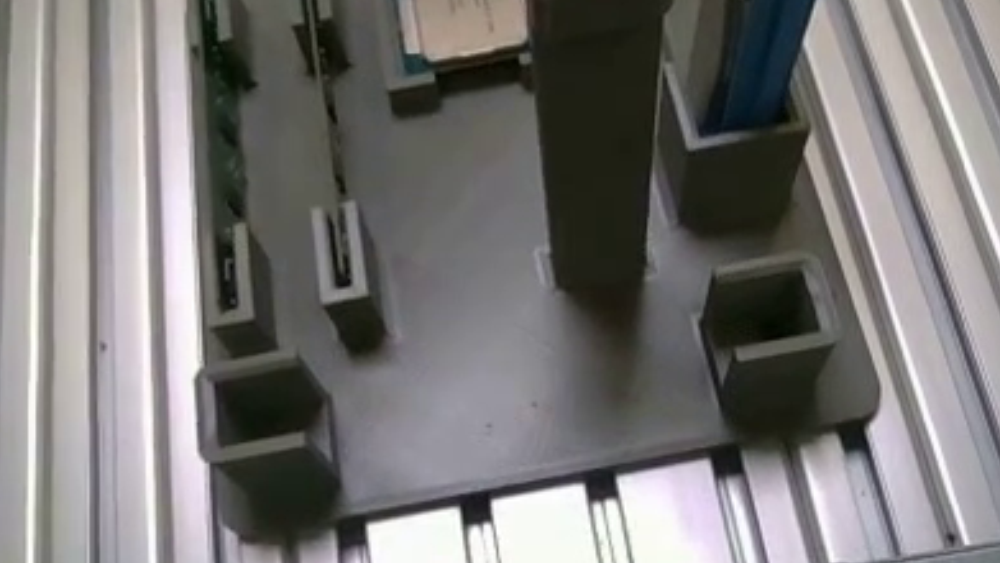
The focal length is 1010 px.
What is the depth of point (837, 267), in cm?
32.9
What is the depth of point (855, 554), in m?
0.30
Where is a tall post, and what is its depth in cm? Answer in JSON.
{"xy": [597, 65], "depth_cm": 22.8}
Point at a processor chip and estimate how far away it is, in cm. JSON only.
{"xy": [466, 11], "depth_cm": 35.7}
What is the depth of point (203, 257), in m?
0.32
